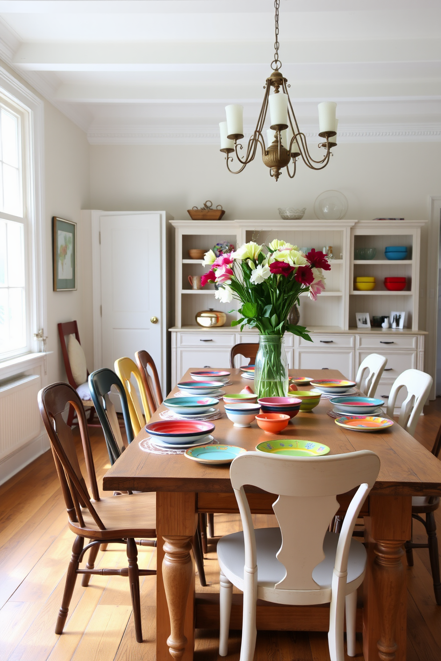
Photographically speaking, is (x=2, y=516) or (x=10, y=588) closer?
(x=10, y=588)

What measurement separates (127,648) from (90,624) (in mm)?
221

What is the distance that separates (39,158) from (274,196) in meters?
2.55

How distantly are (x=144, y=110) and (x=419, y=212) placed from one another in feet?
10.2

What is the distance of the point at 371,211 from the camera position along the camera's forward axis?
573cm

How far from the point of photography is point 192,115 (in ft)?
17.5

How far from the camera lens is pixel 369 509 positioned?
161 centimetres

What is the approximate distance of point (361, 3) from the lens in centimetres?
331

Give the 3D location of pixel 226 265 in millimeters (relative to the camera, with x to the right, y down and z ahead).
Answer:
(28, -286, 2307)

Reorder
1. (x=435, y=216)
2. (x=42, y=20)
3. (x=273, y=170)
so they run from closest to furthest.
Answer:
(x=273, y=170) → (x=42, y=20) → (x=435, y=216)

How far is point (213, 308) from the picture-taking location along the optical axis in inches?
232

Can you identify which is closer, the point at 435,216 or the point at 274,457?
the point at 274,457

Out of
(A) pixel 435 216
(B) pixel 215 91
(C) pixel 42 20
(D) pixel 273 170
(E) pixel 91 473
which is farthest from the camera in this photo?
(A) pixel 435 216

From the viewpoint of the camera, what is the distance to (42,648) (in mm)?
1890

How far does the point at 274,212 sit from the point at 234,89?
1539 millimetres

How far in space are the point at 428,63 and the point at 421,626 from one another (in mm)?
3624

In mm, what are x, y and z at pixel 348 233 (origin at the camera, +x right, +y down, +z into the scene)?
(1308, -990, 5359)

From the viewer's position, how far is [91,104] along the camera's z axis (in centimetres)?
510

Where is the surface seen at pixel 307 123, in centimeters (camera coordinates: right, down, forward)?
(91, -217, 550)

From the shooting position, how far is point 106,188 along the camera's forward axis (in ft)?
18.9

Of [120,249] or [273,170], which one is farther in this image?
[120,249]

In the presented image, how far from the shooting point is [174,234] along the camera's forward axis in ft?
18.7

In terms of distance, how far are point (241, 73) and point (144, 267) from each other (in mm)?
2034
